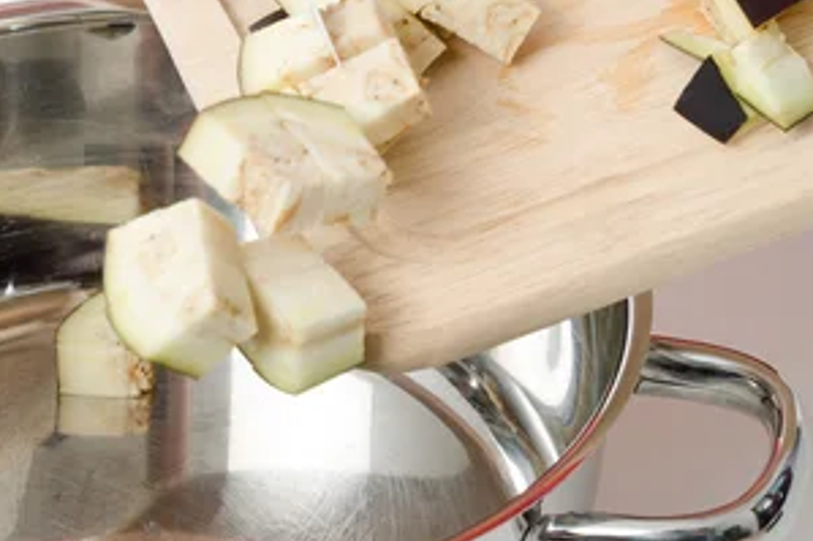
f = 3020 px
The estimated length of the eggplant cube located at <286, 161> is 2 inches.
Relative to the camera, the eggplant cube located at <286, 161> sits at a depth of 28 inches.
